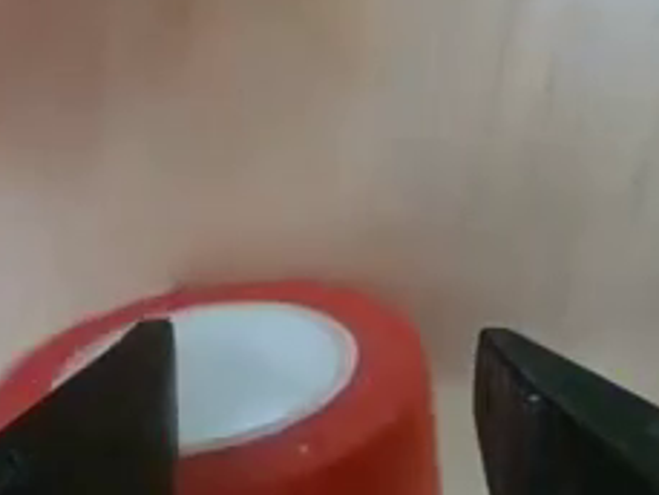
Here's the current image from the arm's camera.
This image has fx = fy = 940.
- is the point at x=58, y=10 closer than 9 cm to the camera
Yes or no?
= No
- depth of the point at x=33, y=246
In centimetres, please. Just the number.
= 15.3
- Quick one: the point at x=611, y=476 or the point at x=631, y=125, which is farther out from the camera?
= point at x=631, y=125
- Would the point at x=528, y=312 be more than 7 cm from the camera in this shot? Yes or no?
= Yes
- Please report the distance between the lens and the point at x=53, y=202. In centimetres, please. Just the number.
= 15.0
